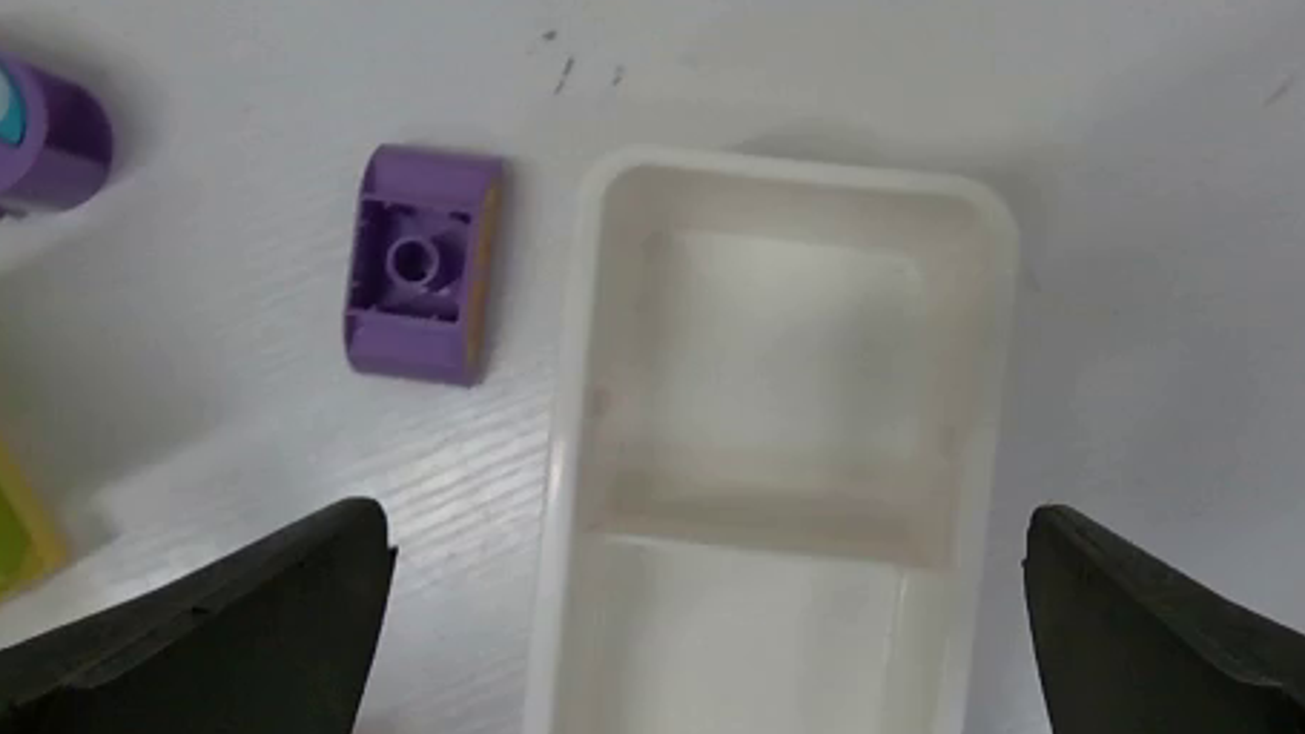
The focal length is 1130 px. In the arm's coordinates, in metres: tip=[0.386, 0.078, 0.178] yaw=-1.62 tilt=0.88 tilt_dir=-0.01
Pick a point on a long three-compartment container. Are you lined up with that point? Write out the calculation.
Long three-compartment container: pixel (787, 336)
Where the gripper would land if lowered vertically: (749, 462)
Gap right in the picture ≈ 0.009 m
Gap up in the picture ≈ 0.034 m
Picture right, in the arm's axes = (cos(yaw), sin(yaw)) = (cos(-1.62), sin(-1.62)) = (-0.049, -0.999)
Picture up, in the arm's axes = (-sin(yaw), cos(yaw)) = (0.999, -0.049)
Move = gap right × picture right + gap up × picture up = 0.009 × (-0.049, -0.999) + 0.034 × (0.999, -0.049) = (0.034, -0.011) m
Target = tip + move = (0.386, 0.078) + (0.034, -0.011) = (0.420, 0.067) m
Length of the move = √(0.034² + (-0.011)²) = 0.036 m
Lined up (within 0.02 m)? 0.036 ≥ 0.02, so no
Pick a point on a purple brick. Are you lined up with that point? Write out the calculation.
Purple brick: pixel (428, 202)
Where the gripper would land if lowered vertically: (749, 462)
Gap right in the picture ≈ -0.082 m
Gap up in the picture ≈ 0.067 m
Picture right, in the arm's axes = (cos(yaw), sin(yaw)) = (cos(-1.62), sin(-1.62)) = (-0.049, -0.999)
Picture up, in the arm's axes = (-sin(yaw), cos(yaw)) = (0.999, -0.049)
Move = gap right × picture right + gap up × picture up = -0.082 × (-0.049, -0.999) + 0.067 × (0.999, -0.049) = (0.071, 0.079) m
Target = tip + move = (0.386, 0.078) + (0.071, 0.079) = (0.457, 0.157) m
Length of the move = √(0.071² + 0.079²) = 0.106 m
Lined up (within 0.02 m)? 0.106 ≥ 0.02, so no
